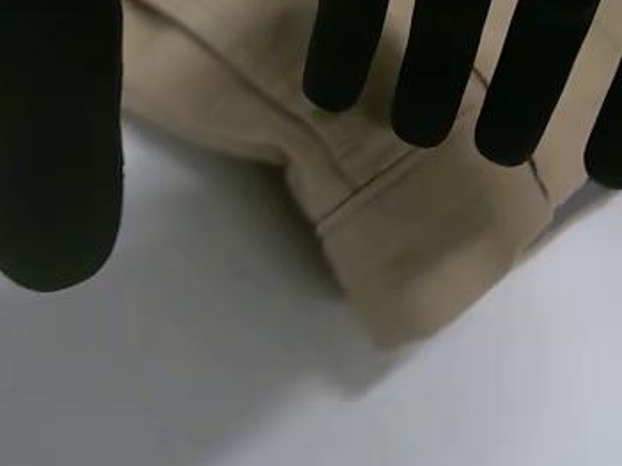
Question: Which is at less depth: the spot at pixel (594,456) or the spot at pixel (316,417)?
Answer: the spot at pixel (316,417)

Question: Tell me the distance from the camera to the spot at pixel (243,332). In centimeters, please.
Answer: 20.9 centimetres

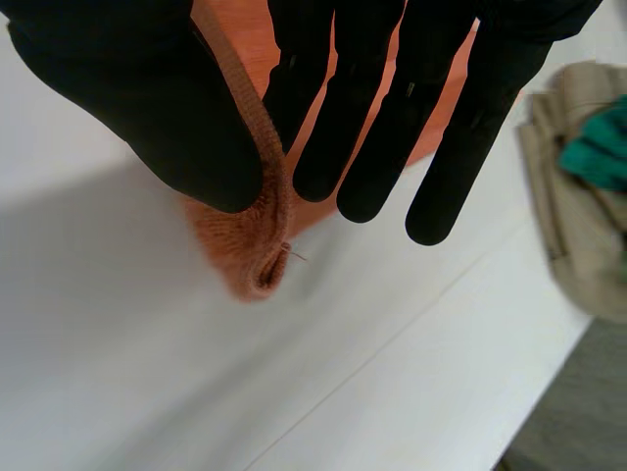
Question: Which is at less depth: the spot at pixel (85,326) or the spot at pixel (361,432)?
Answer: the spot at pixel (85,326)

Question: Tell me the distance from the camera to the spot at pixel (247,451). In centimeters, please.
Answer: 20.0 centimetres

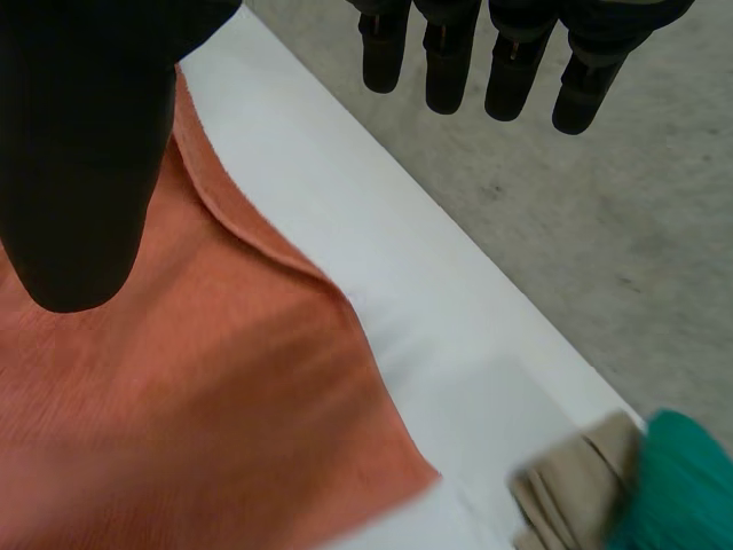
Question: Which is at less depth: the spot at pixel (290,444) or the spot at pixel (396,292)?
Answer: the spot at pixel (290,444)

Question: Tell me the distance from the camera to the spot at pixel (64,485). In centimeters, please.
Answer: 18.0 centimetres

